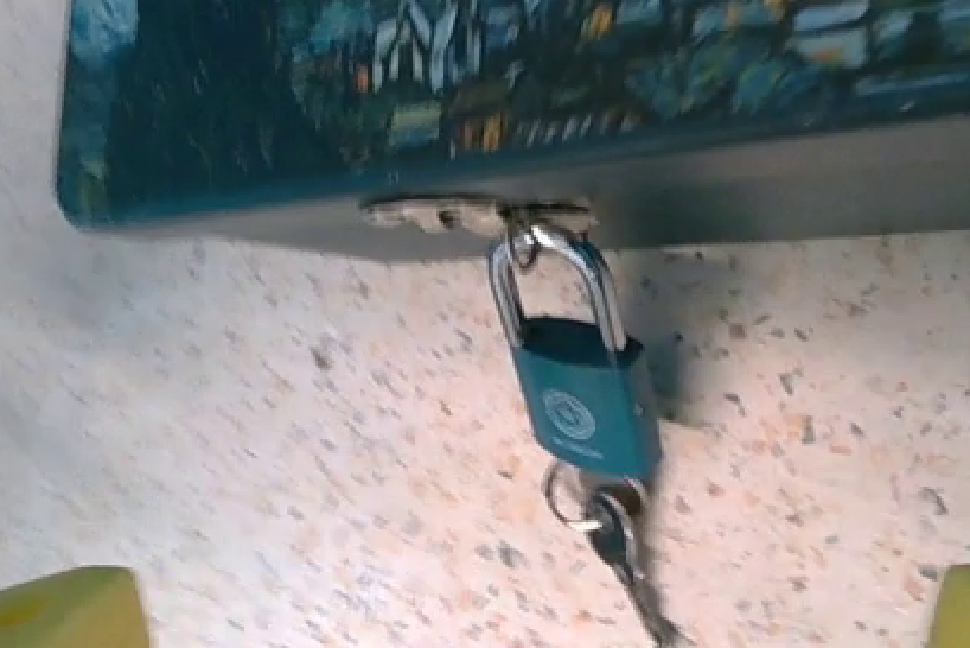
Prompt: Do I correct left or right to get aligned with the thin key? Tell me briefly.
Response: Right, judging by the image.

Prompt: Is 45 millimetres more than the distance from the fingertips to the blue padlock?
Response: no

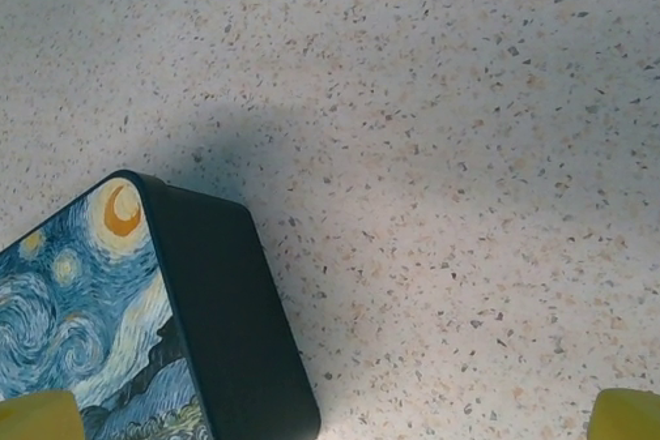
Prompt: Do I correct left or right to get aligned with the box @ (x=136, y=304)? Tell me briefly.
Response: Left, judging by the image.

